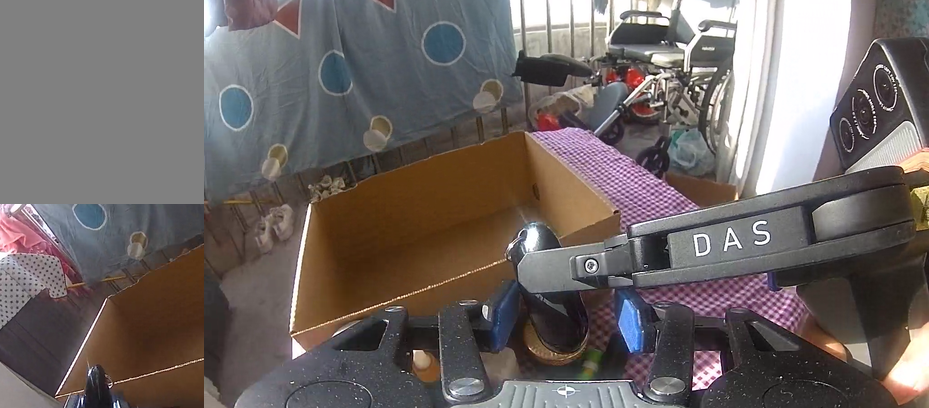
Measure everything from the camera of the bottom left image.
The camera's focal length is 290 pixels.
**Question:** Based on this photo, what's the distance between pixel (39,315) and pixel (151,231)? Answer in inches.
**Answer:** approximately 30.6in

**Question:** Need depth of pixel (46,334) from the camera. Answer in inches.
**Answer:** approximately 52.2in

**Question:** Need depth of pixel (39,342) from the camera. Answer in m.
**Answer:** approximately 1.283m

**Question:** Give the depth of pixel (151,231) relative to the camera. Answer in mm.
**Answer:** approximately 1602mm

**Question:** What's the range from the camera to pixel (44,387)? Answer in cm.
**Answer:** approximately 122.2cm

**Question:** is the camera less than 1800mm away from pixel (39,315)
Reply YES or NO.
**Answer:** YES

